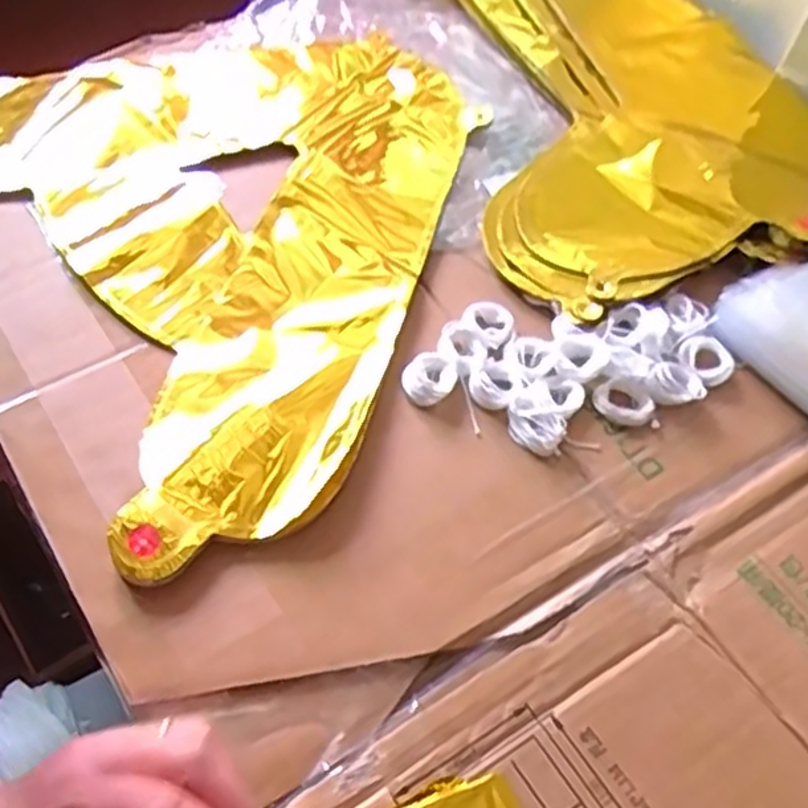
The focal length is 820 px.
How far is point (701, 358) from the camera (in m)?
0.440
